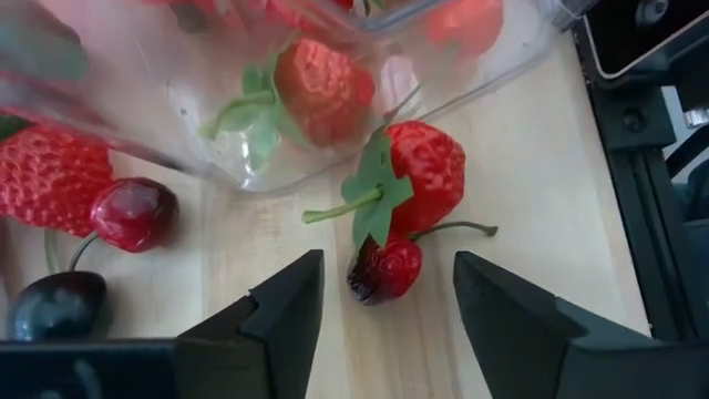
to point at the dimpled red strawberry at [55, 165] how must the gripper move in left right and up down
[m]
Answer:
left by 0.092 metres, then up by 0.032 metres
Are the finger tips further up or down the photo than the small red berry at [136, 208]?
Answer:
down
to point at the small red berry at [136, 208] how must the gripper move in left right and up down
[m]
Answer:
left by 0.073 metres, then up by 0.019 metres
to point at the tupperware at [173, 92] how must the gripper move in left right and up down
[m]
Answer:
left by 0.077 metres, then up by 0.049 metres
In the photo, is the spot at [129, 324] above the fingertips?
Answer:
no
